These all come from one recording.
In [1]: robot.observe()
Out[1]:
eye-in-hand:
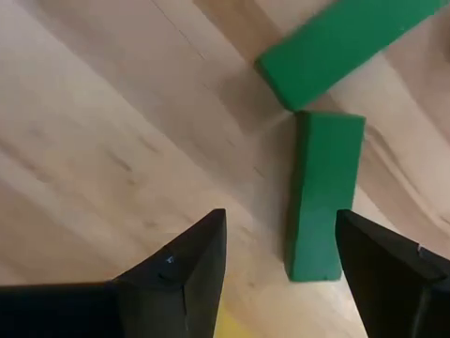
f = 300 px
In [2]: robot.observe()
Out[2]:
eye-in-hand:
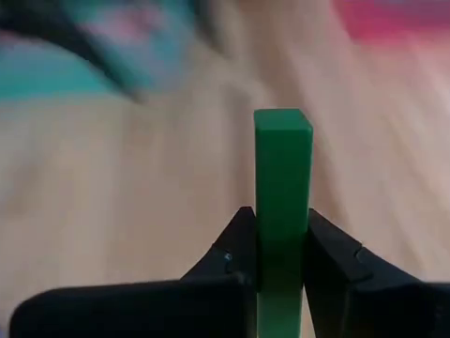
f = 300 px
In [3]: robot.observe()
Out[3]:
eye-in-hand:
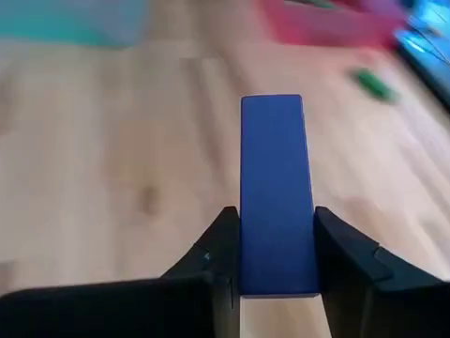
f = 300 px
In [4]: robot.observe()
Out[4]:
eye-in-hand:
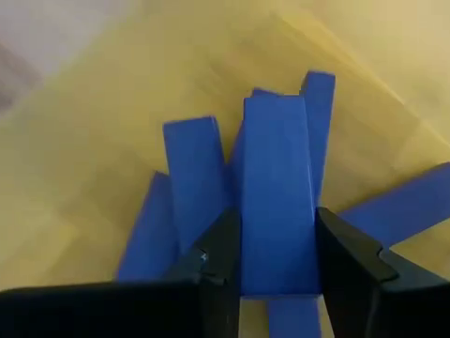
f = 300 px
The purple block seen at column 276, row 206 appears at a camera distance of 10.0 cm.
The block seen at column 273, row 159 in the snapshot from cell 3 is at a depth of 10.8 cm.
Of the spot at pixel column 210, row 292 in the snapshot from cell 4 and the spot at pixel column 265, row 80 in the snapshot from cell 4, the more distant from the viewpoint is the spot at pixel column 265, row 80 in the snapshot from cell 4.
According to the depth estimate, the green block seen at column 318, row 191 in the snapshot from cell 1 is 13.2 cm from the camera.
